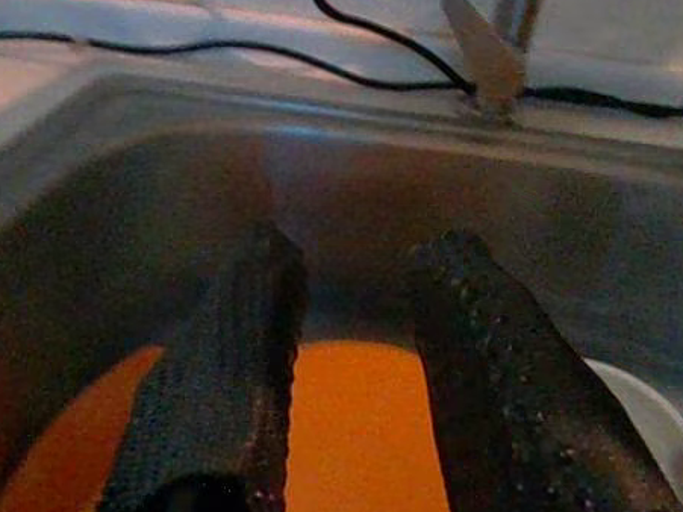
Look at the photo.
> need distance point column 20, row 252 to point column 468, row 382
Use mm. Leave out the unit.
243
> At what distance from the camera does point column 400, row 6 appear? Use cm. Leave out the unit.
41.0
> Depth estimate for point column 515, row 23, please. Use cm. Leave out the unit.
37.2
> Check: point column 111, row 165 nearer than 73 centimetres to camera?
yes
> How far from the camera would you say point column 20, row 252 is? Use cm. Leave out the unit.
25.9
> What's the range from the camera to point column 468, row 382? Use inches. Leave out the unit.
2.9
